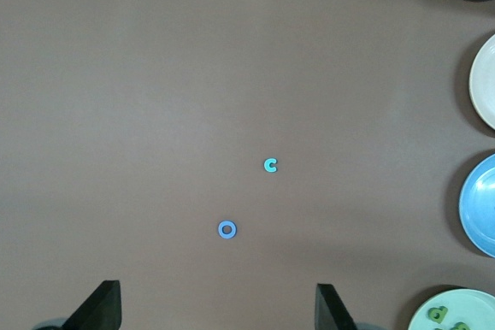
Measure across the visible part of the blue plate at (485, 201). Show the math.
True span ≈ 16.4 cm
Edge pixels: (484, 159), (484, 252)
Span in the image = 252 − 159 = 93 px
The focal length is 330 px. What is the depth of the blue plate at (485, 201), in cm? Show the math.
Distance from the camera = focal length × true span / span in the image = 330 × 16.4 / 93 = 58.2 cm
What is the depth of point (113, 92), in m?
0.618
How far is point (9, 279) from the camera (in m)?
0.641
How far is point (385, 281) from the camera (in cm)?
60.9
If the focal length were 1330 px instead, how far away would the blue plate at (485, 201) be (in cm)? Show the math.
Distance from the camera = focal length × true span / span in the image = 1330 × 16.4 / 93 = 234.5 cm
